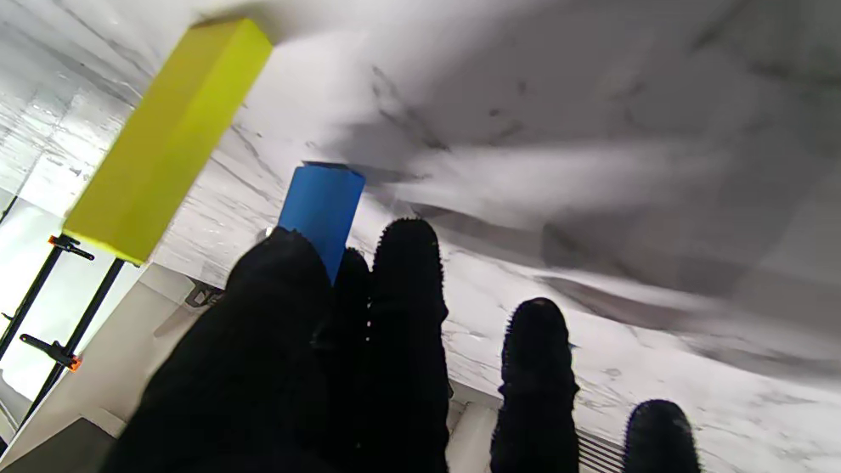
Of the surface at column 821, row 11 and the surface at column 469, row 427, the surface at column 469, row 427 is higher.
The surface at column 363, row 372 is 44 mm above the table.
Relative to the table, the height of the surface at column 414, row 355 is 35 mm.
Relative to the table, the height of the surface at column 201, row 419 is 58 mm.
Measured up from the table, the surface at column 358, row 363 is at 42 mm.
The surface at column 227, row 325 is 46 mm above the table.
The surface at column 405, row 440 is 54 mm above the table.
